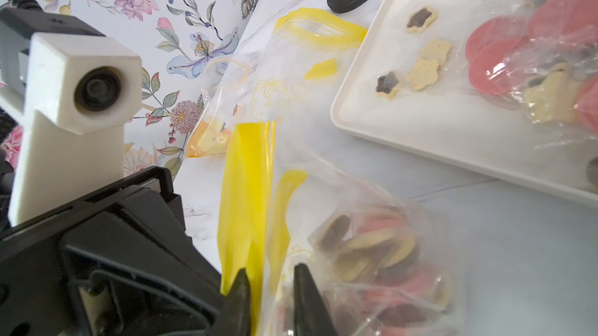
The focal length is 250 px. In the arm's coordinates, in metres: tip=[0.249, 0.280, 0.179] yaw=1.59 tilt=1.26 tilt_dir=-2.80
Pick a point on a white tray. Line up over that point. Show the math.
White tray: pixel (384, 123)
Where the gripper would land: (427, 320)
Offset right in the picture ≈ 0.020 m (as if seen from straight overhead; perspective puts the point's pixel left of the landing spot)
Offset up in the picture ≈ 0.164 m
Picture right, in the arm's axes = (cos(yaw), sin(yaw)) = (cos(1.59), sin(1.59)) = (-0.019, 1.000)
Picture up, in the arm's axes = (-sin(yaw), cos(yaw)) = (-1.000, -0.019)
Move = offset right × picture right + offset up × picture up = 0.020 × (-0.019, 1.000) + 0.164 × (-1.000, -0.019) = (-0.164, 0.017) m
New position = tip + move = (0.249, 0.280) + (-0.164, 0.017) = (0.085, 0.297) m
Length of the move = √((-0.164)² + 0.017²) = 0.165 m
Lined up before the move (within 0.02 m)? 0.165 ≥ 0.02, so no
